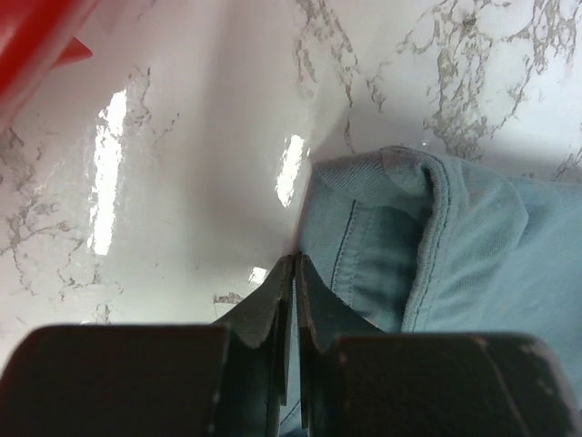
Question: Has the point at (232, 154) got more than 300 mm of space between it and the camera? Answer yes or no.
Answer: no

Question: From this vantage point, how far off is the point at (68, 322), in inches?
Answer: 5.5 in

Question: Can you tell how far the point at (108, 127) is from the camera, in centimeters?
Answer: 11.2 cm

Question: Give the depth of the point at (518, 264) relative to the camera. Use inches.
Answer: 6.8 in

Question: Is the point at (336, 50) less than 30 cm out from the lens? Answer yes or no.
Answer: yes

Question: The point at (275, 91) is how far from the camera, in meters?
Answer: 0.120 m

